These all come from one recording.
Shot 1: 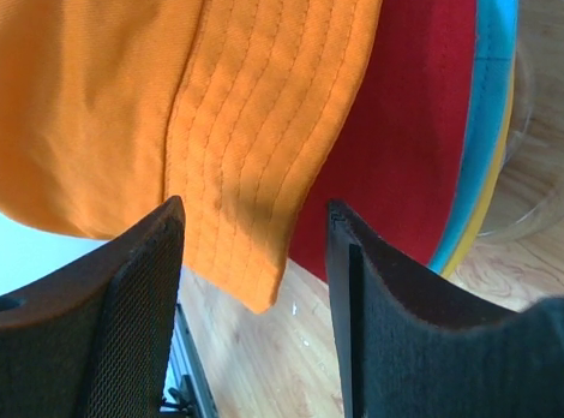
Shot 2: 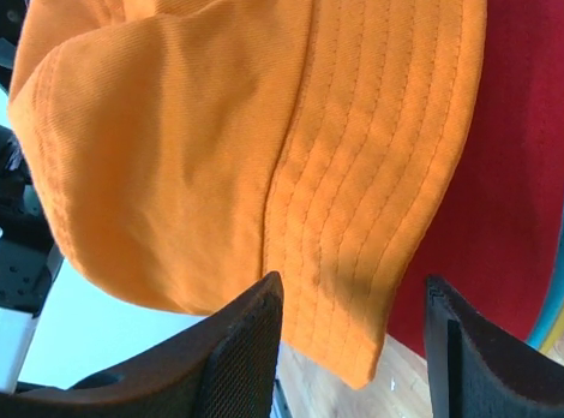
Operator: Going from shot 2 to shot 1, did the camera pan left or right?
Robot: right
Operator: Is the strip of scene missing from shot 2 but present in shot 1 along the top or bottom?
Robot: bottom
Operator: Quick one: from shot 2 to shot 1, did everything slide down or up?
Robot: up
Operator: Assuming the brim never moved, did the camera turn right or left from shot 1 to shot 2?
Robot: left
